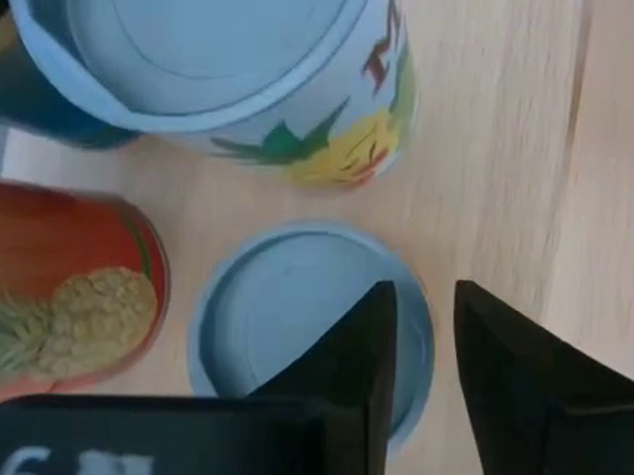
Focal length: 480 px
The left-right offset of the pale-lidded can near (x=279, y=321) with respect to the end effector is 3.9 centimetres to the left.
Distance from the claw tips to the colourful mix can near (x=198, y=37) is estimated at 7.0 centimetres.
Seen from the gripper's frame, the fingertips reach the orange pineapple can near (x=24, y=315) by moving 9.2 centimetres to the left, 0.3 centimetres down and 0.3 centimetres back.
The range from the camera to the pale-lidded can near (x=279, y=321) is 13.9 centimetres.
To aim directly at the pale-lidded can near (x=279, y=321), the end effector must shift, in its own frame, down.
